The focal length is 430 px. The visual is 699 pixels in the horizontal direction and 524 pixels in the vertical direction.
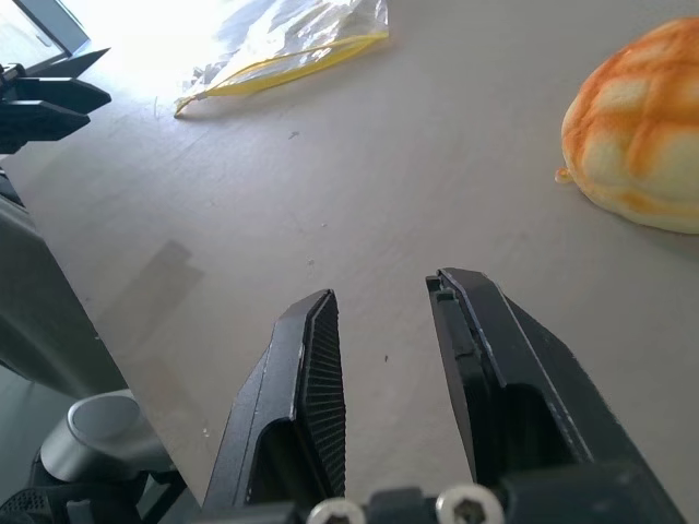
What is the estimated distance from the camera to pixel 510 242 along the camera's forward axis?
0.172 metres

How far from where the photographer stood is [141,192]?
342 millimetres

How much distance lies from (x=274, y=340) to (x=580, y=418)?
4.9cm

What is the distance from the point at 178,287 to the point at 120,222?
0.120 m

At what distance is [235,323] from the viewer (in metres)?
0.210

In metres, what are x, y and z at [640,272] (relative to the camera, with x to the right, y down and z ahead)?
(0.099, 0.004, 0.144)

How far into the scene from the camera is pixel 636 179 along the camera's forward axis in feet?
0.478

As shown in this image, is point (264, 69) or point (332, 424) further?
point (264, 69)

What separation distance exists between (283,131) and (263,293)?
0.143 m

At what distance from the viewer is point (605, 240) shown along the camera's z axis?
155mm

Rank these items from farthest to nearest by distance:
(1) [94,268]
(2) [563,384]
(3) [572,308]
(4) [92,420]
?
(4) [92,420]
(1) [94,268]
(3) [572,308]
(2) [563,384]

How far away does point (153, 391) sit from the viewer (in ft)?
0.679

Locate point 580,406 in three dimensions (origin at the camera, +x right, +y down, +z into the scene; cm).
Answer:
(3.3, 2.1, 5.9)

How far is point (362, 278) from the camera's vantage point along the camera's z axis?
0.632ft

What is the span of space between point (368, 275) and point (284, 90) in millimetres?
219

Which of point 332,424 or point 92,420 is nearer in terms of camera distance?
point 332,424

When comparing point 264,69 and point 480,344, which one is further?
point 264,69

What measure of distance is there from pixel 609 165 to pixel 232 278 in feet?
0.592

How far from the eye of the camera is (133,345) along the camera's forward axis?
0.233m

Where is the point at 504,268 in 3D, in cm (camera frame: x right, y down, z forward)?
(6.1, 0.3, 16.7)

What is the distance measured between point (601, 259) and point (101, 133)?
49.2 centimetres

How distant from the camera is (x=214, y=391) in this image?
0.192 m

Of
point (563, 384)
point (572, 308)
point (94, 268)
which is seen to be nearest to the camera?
point (563, 384)
